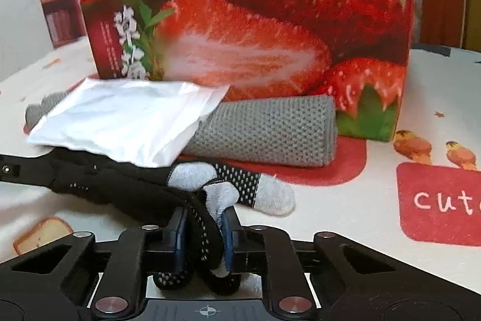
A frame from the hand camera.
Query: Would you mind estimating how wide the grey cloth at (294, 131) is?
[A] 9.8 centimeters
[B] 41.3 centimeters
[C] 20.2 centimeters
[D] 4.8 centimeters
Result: D
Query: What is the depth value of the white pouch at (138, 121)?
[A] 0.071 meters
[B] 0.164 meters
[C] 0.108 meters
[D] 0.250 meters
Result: D
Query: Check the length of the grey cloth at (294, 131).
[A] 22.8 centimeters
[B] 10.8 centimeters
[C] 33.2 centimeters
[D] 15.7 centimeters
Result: B
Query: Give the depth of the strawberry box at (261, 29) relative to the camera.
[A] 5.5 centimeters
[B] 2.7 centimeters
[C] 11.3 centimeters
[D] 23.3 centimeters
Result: D
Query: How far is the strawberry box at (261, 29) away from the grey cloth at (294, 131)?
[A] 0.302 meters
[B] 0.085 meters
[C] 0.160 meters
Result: B
